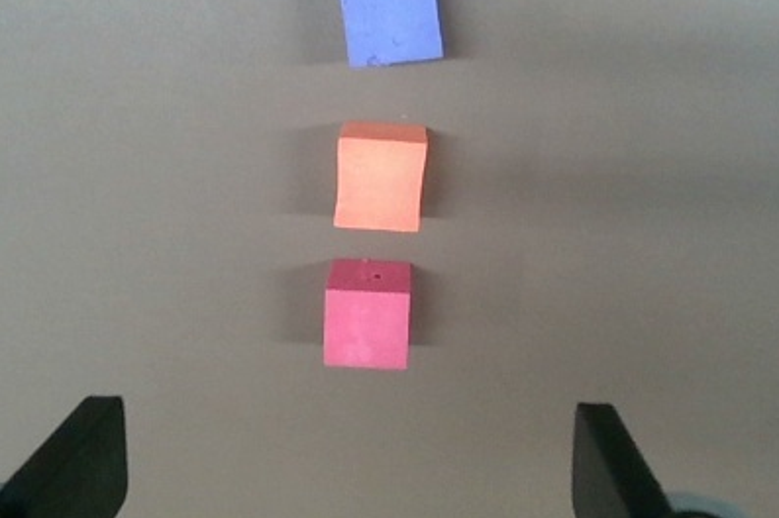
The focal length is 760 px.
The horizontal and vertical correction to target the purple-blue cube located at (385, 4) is 0.1cm right and 13.3cm up.
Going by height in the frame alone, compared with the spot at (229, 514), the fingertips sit higher.
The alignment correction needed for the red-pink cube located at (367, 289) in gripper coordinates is 1.2cm left and 6.3cm down.
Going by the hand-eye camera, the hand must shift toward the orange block up.
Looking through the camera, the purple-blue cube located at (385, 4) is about 49.1cm away.
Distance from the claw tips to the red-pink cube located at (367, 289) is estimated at 37.8cm.
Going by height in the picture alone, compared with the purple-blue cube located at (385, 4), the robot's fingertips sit lower.
